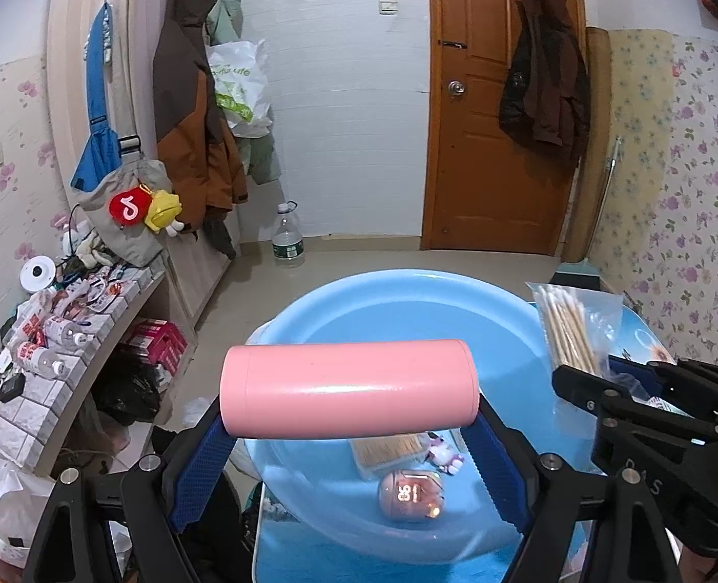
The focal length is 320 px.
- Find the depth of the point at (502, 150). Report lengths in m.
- 1.396 m from the camera.
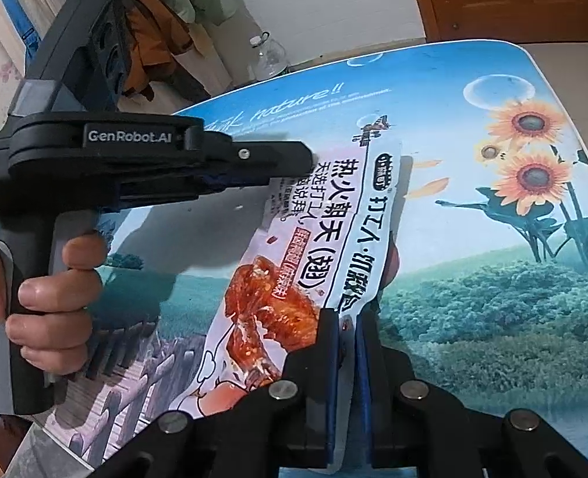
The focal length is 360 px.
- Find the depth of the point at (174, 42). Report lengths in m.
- 1.069 m from the camera.
